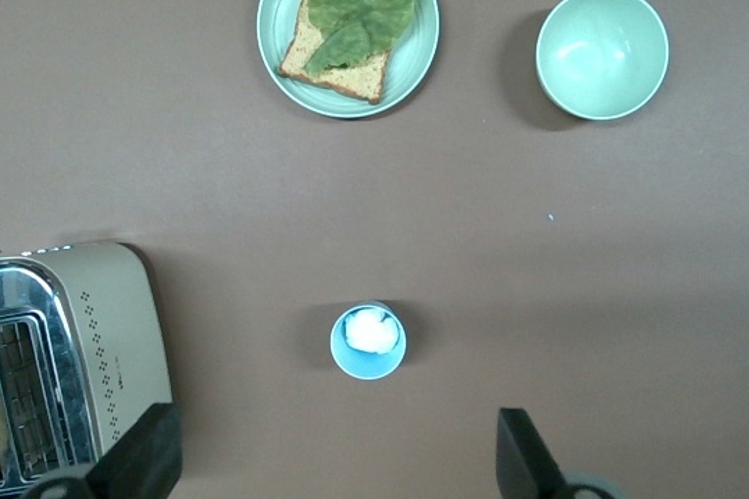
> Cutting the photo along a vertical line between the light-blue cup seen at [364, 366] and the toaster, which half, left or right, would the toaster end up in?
Left.
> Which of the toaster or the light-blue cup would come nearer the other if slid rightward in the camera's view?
The toaster.
